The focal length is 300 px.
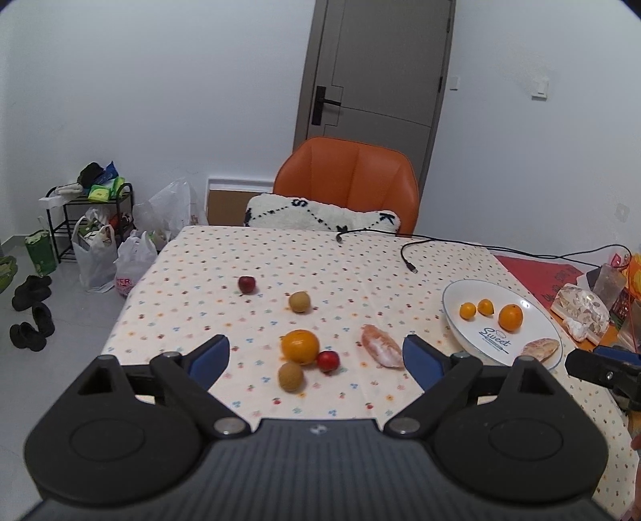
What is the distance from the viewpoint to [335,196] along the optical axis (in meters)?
0.981

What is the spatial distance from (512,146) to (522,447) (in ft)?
4.660

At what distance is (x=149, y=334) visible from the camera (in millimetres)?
292

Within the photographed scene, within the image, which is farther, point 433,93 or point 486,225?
point 433,93

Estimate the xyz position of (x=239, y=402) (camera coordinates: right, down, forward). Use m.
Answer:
(-0.071, 0.122, 0.246)

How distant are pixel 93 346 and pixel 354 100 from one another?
1.884 meters

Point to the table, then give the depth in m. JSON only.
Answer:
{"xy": [200, 256], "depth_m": 0.456}

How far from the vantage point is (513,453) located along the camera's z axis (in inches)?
1.66

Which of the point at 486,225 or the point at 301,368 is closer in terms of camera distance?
the point at 301,368

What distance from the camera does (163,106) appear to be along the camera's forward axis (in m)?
1.362

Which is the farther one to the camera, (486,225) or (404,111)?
(404,111)

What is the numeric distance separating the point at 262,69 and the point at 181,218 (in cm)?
93.5

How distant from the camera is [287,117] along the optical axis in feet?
5.037

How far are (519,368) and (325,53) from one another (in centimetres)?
177.1

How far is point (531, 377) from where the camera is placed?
77mm

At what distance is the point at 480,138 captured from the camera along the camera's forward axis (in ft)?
4.125

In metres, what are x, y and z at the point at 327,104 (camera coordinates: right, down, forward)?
(0.052, -0.925, 1.516)

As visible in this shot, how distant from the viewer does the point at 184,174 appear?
159.1 cm
